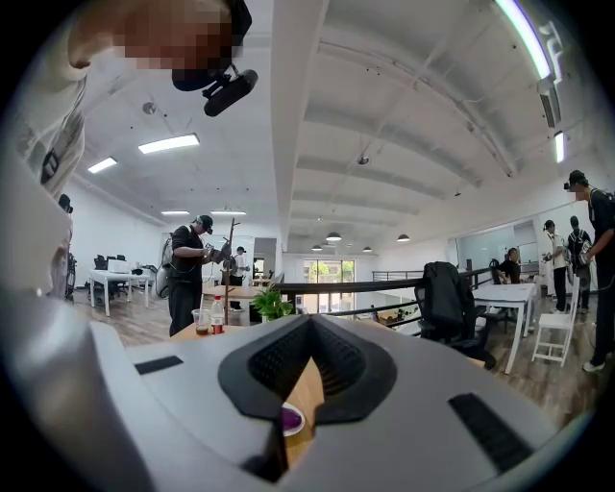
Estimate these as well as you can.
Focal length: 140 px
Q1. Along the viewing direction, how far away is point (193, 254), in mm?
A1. 1299 millimeters

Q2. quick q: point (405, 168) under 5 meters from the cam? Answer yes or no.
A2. Yes

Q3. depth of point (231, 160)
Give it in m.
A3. 3.05 meters

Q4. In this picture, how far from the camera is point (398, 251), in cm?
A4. 635 centimeters

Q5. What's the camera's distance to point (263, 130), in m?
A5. 2.30 meters

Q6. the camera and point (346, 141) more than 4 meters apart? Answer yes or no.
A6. No

